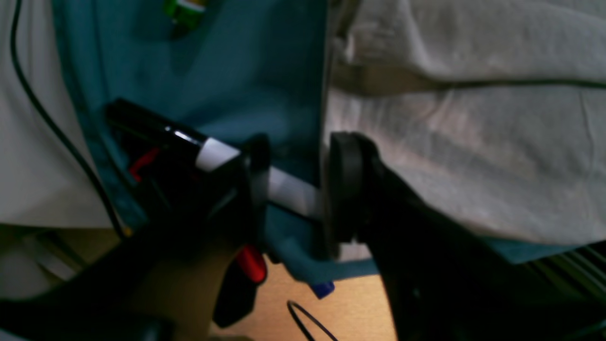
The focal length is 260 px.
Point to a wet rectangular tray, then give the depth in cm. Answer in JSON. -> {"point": null, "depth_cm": null}
Tell me the distance between pixel (153, 43) and the black-and-white marker seen at (213, 154). Answer in cm. Answer in JSON. -> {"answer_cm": 5.9}
Looking at this photo, what's the depth of pixel (198, 77), in cm? Answer in JSON. -> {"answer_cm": 12.5}
I want to know how far pixel (321, 104) is from the camera. Answer in cm. Answer in JSON. -> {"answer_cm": 12.8}
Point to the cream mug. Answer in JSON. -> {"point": null}
